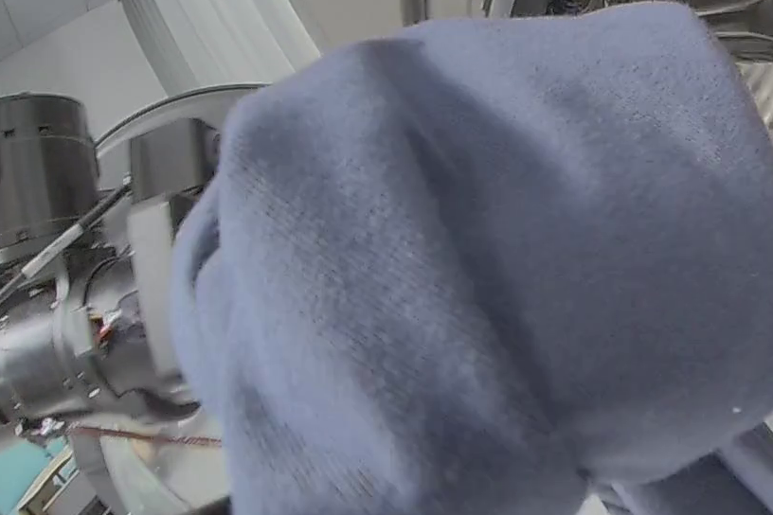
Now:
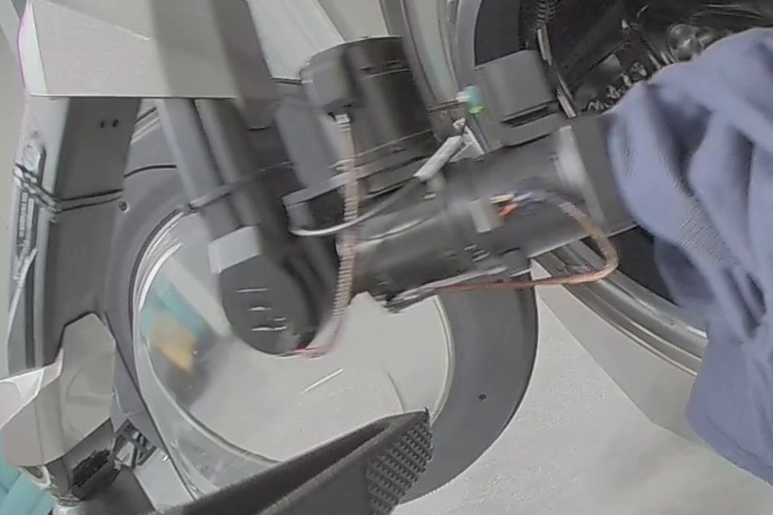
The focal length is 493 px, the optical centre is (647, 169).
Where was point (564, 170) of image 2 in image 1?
moved
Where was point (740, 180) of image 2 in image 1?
moved
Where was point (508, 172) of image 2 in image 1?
moved
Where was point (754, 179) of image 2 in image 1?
moved
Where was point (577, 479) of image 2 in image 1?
out of view
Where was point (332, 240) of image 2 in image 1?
moved
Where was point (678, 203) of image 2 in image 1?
moved
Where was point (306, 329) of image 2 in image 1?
moved
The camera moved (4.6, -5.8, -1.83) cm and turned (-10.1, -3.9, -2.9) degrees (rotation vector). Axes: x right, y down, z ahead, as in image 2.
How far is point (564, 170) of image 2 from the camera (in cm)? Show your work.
Match in image 1: it moved, so can't triangulate
Depth ≈ 20.1 cm
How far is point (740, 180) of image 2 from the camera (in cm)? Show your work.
Match in image 1: it moved, so can't triangulate
Depth ≈ 17.4 cm
